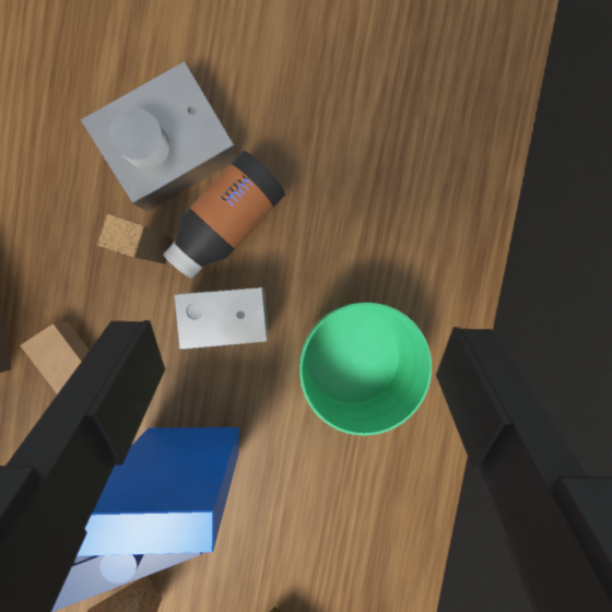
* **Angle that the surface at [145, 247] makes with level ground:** 90°
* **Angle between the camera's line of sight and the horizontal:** 85°
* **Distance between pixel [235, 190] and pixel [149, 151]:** 6.9 centimeters
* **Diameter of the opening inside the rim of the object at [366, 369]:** 10.1 centimeters
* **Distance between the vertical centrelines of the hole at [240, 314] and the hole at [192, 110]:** 16.8 centimeters
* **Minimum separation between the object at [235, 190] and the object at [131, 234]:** 0.5 centimeters
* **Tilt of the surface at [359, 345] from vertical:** 90°
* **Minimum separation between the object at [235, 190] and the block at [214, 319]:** 1.2 centimeters
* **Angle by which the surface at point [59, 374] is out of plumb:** 90°
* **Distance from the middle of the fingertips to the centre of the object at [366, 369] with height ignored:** 7.3 centimeters
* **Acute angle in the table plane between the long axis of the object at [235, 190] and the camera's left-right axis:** 47°
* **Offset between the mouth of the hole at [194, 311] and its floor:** 0.4 centimeters
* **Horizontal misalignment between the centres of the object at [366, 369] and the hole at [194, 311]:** 14.2 centimeters
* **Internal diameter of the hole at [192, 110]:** 0.8 centimeters
